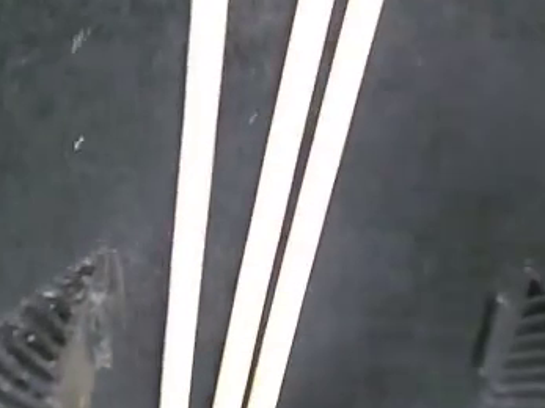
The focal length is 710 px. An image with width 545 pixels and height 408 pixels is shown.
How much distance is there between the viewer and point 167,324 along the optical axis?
5.57 inches

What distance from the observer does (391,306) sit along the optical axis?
15.0 cm

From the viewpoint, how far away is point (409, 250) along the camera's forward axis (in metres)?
0.15

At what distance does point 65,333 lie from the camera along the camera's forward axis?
100 mm

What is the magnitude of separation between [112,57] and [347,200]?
5.3 centimetres

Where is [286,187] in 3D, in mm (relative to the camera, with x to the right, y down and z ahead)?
(3, -3, 138)

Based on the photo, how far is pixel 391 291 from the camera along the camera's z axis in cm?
14.9

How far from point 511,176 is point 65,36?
3.53 inches

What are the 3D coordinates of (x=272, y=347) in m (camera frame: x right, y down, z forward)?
(0.000, 0.029, 0.147)

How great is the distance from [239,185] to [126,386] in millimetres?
47

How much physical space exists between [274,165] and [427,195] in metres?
0.03

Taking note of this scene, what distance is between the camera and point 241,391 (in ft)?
0.49

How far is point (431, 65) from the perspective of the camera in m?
0.14

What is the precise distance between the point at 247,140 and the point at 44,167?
0.126 feet

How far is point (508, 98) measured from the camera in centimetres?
14.2

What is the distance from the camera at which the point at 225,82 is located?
5.16 inches

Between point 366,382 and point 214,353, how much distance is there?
33mm

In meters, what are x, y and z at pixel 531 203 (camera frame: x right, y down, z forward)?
(0.051, 0.000, 0.149)
